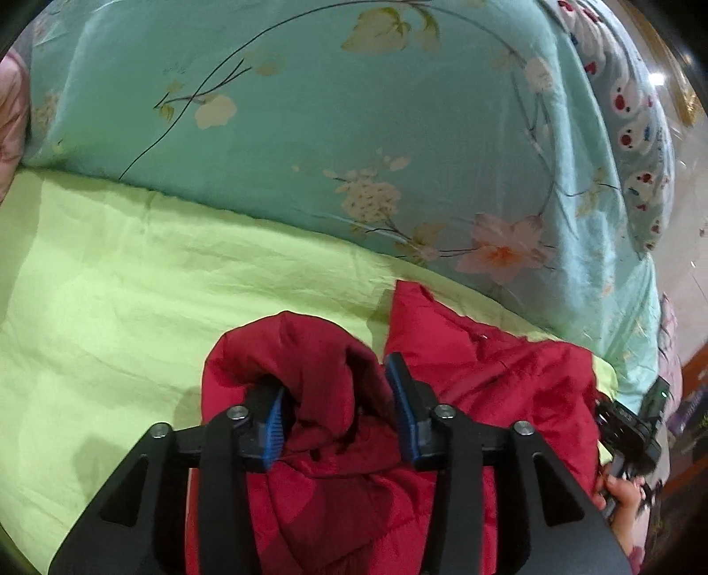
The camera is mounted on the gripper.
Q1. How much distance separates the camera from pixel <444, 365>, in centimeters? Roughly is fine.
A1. 21 cm.

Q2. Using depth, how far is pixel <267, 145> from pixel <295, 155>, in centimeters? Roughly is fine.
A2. 2 cm.

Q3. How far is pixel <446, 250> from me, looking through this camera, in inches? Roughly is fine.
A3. 10 in.

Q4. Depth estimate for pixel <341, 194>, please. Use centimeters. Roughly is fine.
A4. 21 cm.

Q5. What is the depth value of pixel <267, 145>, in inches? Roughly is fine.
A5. 7 in.

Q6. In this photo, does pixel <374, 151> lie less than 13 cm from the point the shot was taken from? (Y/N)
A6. N.

